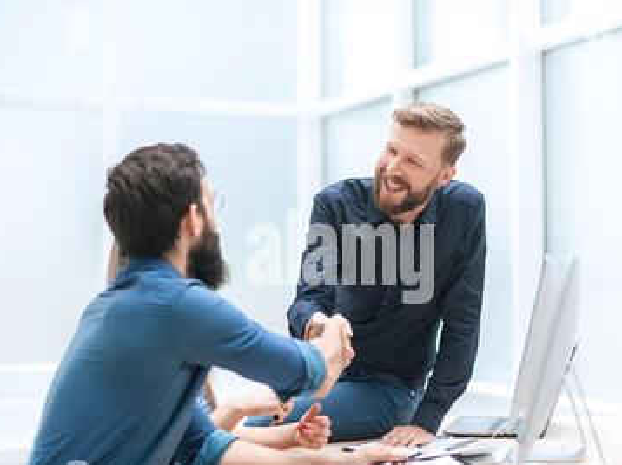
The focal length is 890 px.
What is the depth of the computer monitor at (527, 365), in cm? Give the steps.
Opposite edges: (569, 261), (467, 436)
Real size ≈ 36.8 cm
Size in pixels = √((569 − 467)² + (436 − 261)²) = 203 px
Depth = focal length × real size ÷ size in pixels = 890 × 36.8 ÷ 203 = 161.3 cm
